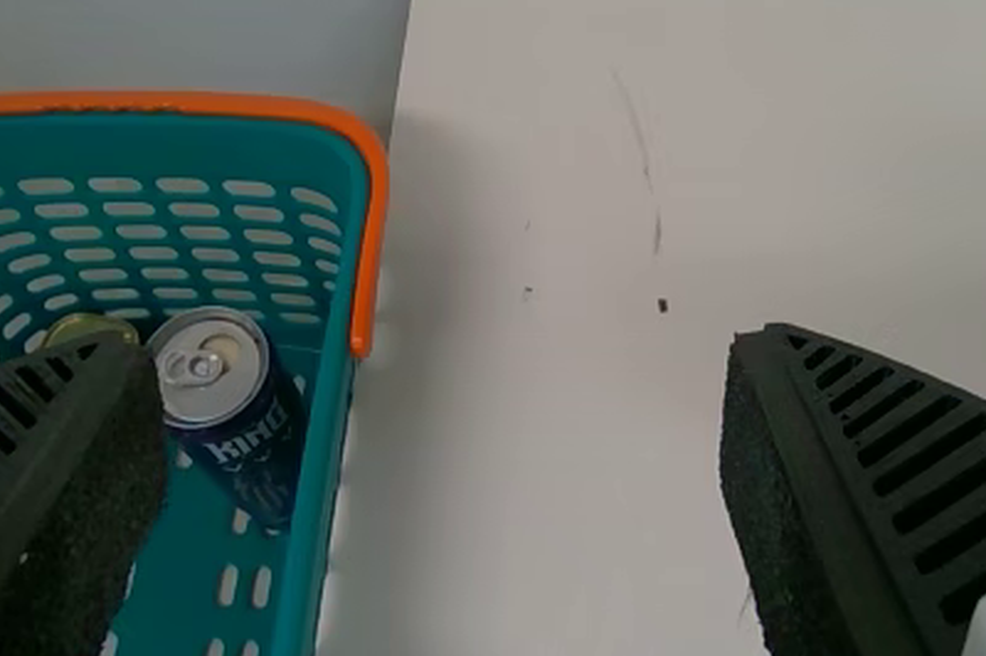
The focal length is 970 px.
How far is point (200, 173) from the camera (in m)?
0.45
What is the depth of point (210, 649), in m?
0.48
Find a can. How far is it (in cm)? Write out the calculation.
Position in the image: (230, 400)
Opposite edges: (185, 447), (295, 386)
Apparent size = sqrt((295 - 185)^2 + (447 - 386)^2) = 126 px
Actual size ≈ 5.1 cm
Distance from the camera = focal length * actual size / apparent size = 970 * 5.1 / 126 = 39.3 cm
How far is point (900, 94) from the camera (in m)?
0.46
